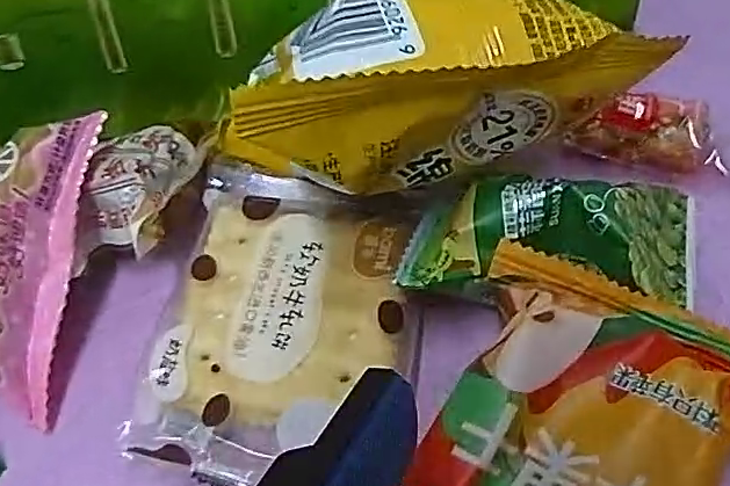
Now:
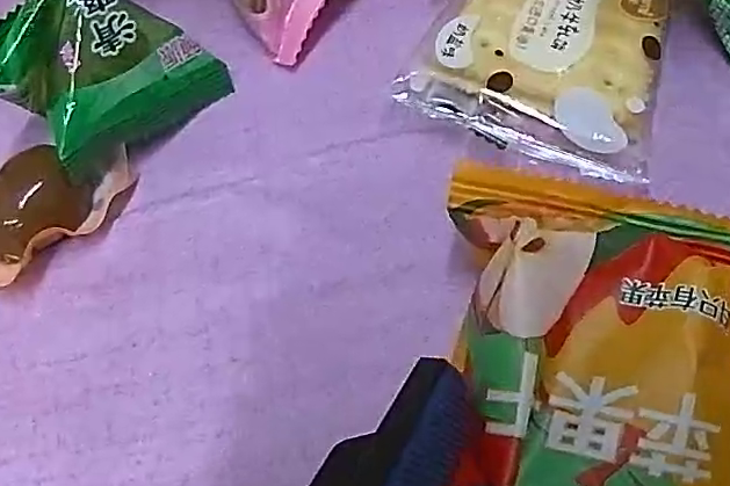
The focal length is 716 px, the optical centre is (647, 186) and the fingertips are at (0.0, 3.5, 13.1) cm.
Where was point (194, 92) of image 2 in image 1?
out of view
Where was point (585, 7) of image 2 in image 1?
[311, 279]
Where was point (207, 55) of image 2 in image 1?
out of view
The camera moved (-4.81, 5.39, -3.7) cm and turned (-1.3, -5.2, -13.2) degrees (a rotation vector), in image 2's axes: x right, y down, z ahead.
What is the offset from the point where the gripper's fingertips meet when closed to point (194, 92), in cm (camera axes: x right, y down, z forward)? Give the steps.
Match in image 1: out of view, so can't triangulate
Depth ≈ 14.9 cm
Right of the camera ≈ -11.1 cm
Down from the camera ≈ -2.3 cm
From the fingertips = (right, down, depth) - fingertips = (-11.1, -2.3, 14.9) - (0.0, 3.5, 13.1) = (-11.1, -5.8, 1.8) cm
Between the fingers? no
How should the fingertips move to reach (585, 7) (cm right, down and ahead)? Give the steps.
Match in image 1: (311, 279)
Lens distortion: too large to triangulate
Depth ≈ 19.6 cm
Right of the camera = (x - centre x) · depth / focal length = (585 - 647) · 19.6 / 716 = -1.7 cm
Down from the camera = (y - centre y) · depth / focal length = (7 - 186) · 19.6 / 716 = -4.9 cm
From the fingertips = (right, down, depth) - fingertips = (-1.7, -4.9, 19.6) - (0.0, 3.5, 13.1) = (-1.7, -8.4, 6.5) cm
Between the fingers? no
